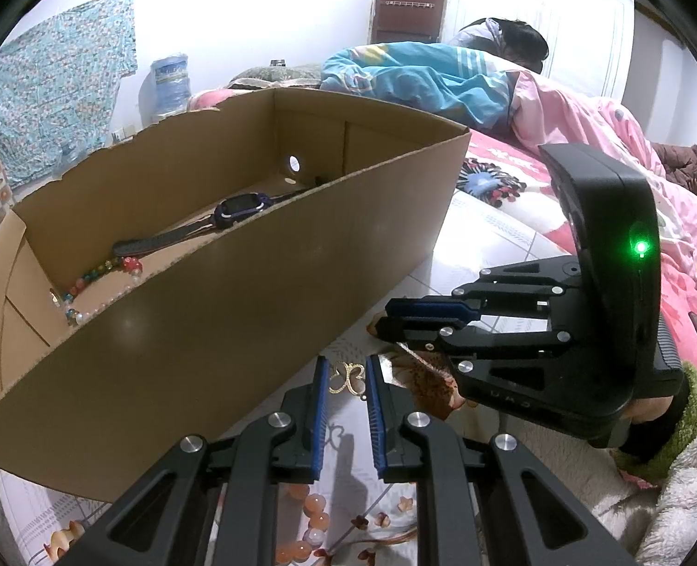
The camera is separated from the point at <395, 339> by 17.0 centimeters.
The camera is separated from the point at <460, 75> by 54.3 centimeters.
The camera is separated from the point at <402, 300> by 17.8 centimeters.
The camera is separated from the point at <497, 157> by 38.9 centimeters.
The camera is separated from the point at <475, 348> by 12.5 centimeters.
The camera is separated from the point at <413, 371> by 16.8 centimeters.
